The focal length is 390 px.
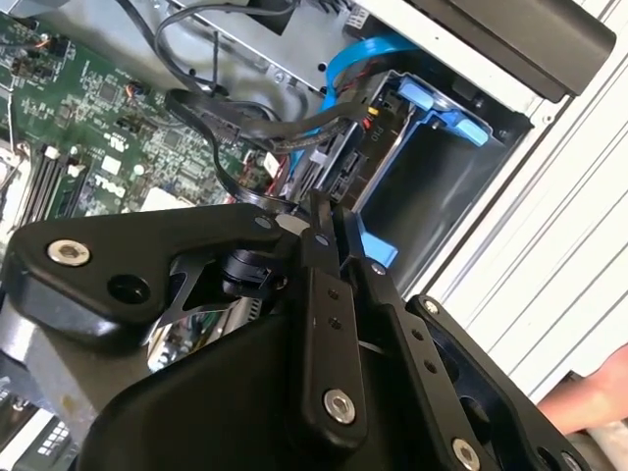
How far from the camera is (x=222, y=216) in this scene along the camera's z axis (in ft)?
0.348

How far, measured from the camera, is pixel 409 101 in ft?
0.610

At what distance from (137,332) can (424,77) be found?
168 mm

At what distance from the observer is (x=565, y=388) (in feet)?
1.774

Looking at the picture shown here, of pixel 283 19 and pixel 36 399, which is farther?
pixel 283 19

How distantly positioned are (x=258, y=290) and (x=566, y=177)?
337 mm

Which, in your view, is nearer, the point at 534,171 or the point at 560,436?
the point at 560,436

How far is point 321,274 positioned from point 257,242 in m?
0.020

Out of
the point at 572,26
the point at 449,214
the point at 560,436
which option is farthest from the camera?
the point at 449,214

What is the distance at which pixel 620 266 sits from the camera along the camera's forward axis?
36.8 cm

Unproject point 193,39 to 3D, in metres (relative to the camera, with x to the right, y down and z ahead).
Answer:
(-0.095, -0.155, 0.308)

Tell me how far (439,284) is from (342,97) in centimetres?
23.6

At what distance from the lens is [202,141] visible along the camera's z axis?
0.321m

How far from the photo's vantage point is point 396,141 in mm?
196

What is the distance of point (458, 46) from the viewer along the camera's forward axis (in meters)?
0.161

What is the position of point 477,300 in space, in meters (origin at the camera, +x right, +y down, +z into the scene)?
(0.163, 0.066, 0.383)

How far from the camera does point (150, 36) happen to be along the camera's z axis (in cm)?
30.1
